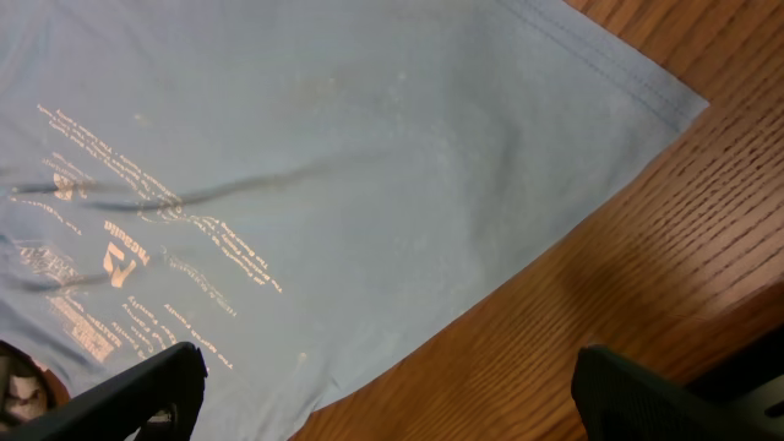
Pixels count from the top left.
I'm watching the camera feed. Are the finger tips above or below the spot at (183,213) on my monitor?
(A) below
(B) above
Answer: (A) below
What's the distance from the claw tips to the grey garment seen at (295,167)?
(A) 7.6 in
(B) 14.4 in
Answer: (A) 7.6 in
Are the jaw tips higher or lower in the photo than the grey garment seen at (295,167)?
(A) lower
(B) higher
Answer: (A) lower
